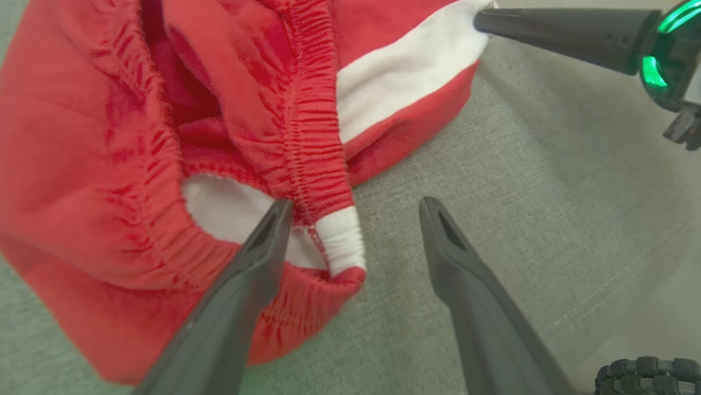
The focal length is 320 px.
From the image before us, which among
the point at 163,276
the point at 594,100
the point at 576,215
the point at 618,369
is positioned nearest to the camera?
the point at 163,276

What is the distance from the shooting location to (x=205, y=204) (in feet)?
0.349

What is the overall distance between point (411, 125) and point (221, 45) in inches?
3.21

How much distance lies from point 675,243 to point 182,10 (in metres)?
0.269

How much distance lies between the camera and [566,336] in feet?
0.441

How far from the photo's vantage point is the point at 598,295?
14.6cm

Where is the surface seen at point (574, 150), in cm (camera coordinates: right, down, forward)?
(12.8, -2.7, 17.7)

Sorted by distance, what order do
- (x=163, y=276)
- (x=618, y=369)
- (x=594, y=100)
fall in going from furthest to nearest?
(x=618, y=369)
(x=594, y=100)
(x=163, y=276)

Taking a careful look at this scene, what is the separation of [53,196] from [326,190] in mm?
81

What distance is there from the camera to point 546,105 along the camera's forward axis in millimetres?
189

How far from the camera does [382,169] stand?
0.462 feet

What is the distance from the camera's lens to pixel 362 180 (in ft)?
0.449

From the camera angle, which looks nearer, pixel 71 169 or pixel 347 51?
pixel 71 169

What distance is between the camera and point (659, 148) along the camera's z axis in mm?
200

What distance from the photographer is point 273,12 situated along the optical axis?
5.09 inches

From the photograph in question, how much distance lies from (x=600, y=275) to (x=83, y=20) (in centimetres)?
24.4

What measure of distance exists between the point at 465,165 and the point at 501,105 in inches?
2.15

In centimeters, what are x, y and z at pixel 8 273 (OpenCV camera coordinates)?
(-10.9, 2.4, 9.5)

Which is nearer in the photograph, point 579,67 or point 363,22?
point 363,22

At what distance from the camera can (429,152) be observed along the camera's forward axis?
0.153 metres

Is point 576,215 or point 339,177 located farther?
point 576,215

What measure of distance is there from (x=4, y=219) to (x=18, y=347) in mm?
39

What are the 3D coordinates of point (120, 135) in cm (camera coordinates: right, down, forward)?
(-7.5, -2.0, 10.2)
